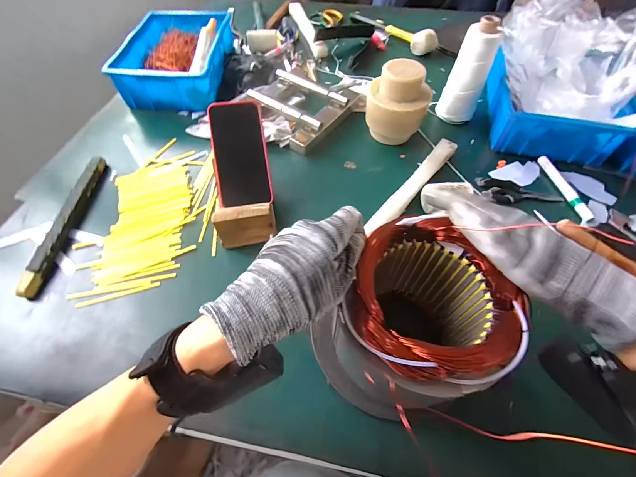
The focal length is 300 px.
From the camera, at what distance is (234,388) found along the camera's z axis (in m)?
0.218

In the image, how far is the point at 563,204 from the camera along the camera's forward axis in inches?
19.71

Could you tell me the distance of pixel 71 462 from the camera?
0.176 m

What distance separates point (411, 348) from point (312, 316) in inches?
3.18

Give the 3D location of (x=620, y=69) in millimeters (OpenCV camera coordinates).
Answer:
(515, -287, 515)

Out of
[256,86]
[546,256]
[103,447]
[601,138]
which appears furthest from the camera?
[256,86]

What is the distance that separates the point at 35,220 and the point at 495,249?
0.660 meters

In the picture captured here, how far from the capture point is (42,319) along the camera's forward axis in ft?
1.281

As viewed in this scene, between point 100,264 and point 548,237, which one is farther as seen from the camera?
point 100,264

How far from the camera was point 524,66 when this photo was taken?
576 millimetres

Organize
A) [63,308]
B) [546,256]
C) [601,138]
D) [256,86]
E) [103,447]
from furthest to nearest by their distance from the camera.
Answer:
[256,86] > [601,138] > [63,308] > [546,256] > [103,447]

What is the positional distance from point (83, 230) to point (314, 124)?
43.0 centimetres

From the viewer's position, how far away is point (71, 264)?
0.452m

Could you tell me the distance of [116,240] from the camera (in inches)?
18.31

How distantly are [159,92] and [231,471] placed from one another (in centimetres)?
99.5

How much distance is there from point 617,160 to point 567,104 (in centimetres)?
13.3

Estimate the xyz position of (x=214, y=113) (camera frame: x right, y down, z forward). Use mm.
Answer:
(-160, -193, 468)

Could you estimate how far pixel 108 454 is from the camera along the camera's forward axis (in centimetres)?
18.3

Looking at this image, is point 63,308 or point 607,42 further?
point 607,42

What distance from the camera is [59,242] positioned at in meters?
0.453

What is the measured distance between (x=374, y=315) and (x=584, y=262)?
14.3cm

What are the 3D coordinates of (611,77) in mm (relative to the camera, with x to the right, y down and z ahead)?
(511, -280, 528)
